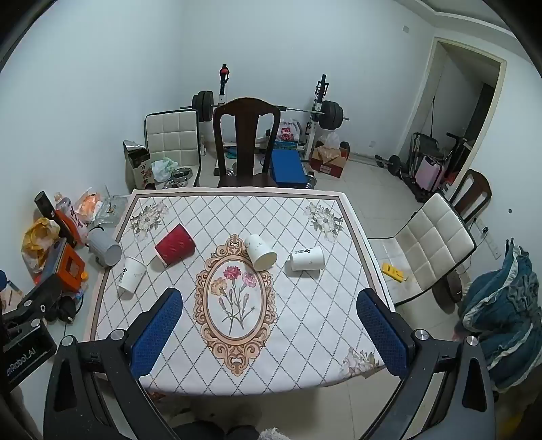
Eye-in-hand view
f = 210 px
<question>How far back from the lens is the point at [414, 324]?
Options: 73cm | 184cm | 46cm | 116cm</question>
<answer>116cm</answer>
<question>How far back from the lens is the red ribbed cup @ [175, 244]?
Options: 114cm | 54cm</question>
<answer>54cm</answer>
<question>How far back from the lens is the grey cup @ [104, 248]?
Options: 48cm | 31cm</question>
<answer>48cm</answer>
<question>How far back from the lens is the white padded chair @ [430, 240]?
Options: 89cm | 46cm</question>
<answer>89cm</answer>
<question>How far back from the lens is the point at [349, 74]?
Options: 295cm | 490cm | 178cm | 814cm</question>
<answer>178cm</answer>
